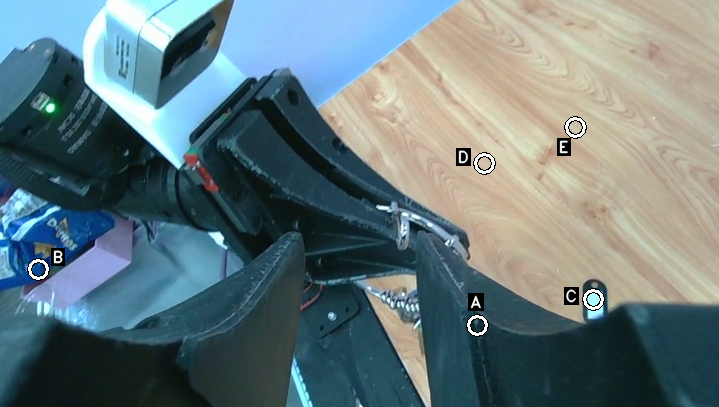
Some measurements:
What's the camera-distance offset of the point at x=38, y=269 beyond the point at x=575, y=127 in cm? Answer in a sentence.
The point at x=38, y=269 sits 16.5 cm further back.
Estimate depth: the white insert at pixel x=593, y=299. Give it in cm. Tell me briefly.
Roughly 42.2 cm.
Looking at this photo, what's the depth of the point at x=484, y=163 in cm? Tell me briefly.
Estimated at 54.1 cm.
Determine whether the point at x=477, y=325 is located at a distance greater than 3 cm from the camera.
yes
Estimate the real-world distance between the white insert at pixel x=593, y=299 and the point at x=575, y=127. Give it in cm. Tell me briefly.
Straight line: 21.1 cm.
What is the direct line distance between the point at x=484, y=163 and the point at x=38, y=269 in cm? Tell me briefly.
Somewhere around 70.9 cm.
